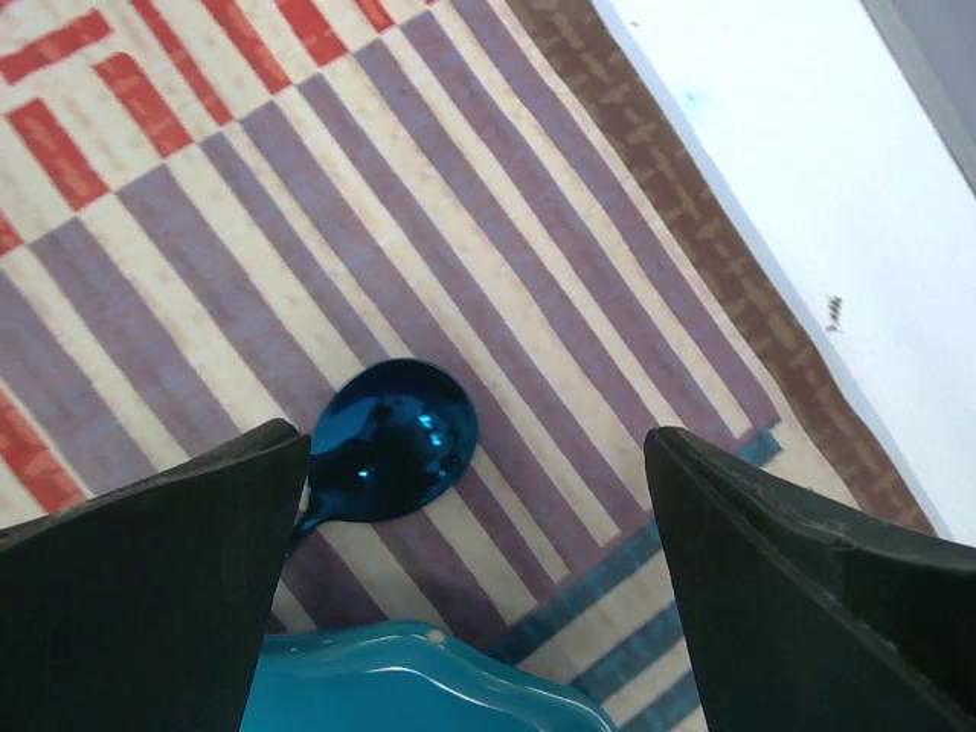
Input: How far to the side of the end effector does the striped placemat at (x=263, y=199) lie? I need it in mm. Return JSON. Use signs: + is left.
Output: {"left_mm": 61}
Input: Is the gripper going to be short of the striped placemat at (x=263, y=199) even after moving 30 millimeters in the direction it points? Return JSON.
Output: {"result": true}
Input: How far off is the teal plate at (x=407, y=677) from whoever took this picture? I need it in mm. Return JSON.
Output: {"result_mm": 158}
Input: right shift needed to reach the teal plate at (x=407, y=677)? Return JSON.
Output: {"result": false}
